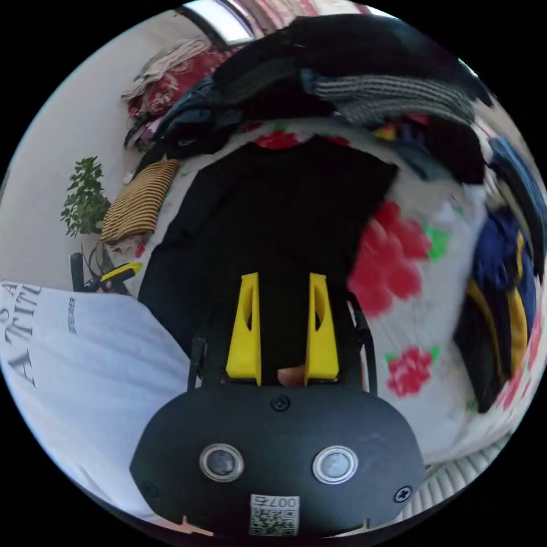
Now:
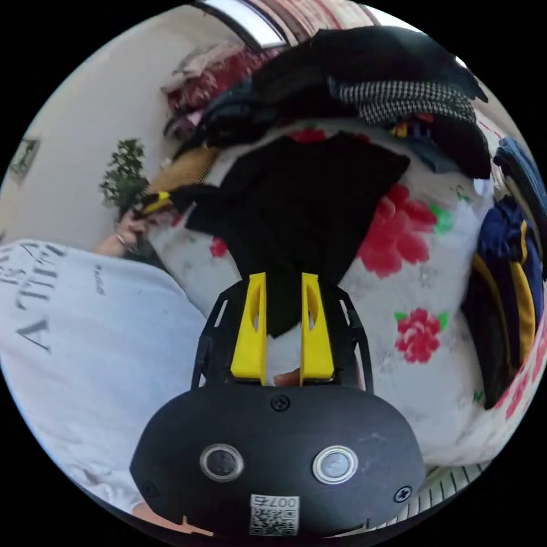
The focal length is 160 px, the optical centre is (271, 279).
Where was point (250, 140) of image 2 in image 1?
[212, 149]
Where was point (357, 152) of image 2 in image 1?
[337, 159]
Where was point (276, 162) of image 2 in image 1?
[243, 175]
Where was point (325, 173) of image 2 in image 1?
[301, 188]
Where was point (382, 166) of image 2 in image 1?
[367, 176]
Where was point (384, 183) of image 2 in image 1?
[371, 199]
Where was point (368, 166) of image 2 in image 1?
[352, 177]
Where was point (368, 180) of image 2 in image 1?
[353, 195]
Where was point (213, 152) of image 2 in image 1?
[173, 166]
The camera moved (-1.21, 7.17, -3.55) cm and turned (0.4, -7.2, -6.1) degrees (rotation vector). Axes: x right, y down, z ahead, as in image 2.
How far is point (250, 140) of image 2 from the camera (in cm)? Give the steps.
Same point in image 1: (212, 149)
Lens distortion: too large to triangulate
Estimated depth ≈ 47.3 cm
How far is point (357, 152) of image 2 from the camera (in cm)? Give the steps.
Same point in image 1: (337, 159)
Lens distortion: too large to triangulate
Estimated depth ≈ 26.9 cm
